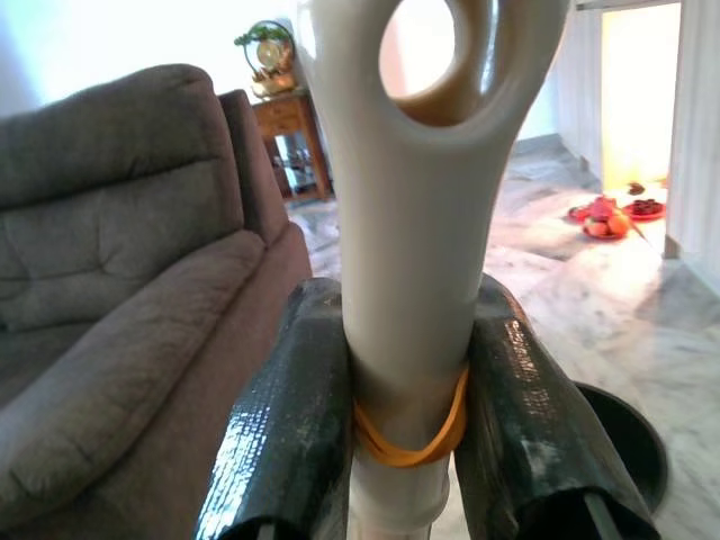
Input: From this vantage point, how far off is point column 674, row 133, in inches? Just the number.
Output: 53.3
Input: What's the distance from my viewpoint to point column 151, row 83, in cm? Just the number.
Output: 96.1
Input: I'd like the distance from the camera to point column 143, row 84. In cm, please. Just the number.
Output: 96.2
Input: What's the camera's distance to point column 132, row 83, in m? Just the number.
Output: 0.969
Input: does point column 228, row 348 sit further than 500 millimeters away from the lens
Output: yep
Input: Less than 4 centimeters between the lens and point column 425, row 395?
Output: nope
